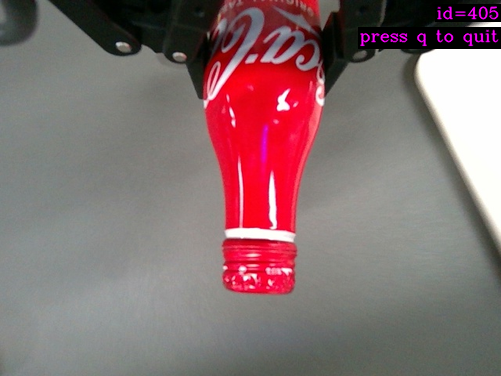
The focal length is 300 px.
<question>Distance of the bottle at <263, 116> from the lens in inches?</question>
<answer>4.1 inches</answer>
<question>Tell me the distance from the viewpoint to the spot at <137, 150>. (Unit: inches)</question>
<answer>11.8 inches</answer>
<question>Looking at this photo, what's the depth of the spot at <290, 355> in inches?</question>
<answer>10.3 inches</answer>
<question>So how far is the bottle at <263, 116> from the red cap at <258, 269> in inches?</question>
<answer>2.1 inches</answer>
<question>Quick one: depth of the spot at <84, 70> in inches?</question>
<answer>12.5 inches</answer>
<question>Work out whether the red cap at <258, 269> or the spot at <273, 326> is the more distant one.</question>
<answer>The spot at <273, 326></answer>
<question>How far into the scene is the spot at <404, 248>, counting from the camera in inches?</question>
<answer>10.6 inches</answer>
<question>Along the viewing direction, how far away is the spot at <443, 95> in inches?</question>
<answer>11.3 inches</answer>
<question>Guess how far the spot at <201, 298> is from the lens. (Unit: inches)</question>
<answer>10.8 inches</answer>
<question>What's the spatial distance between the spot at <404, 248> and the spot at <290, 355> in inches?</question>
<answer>5.5 inches</answer>
